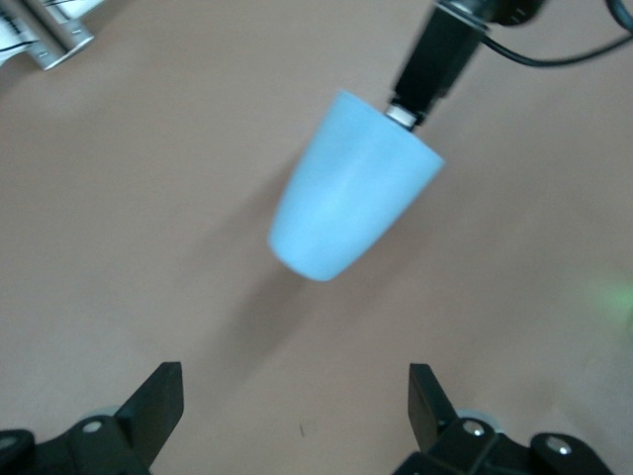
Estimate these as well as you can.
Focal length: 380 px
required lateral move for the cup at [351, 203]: Right
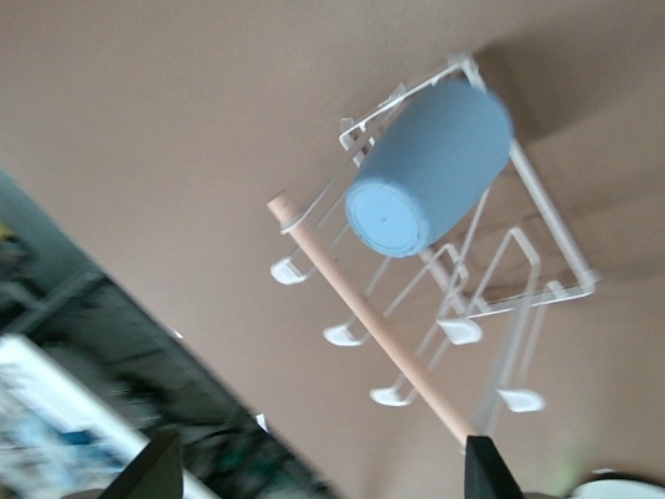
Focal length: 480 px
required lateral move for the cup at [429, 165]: Right
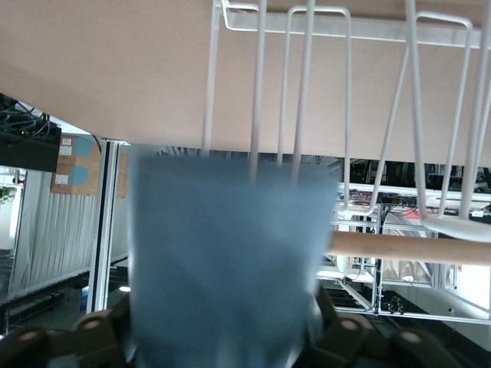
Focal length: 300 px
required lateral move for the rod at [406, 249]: Right
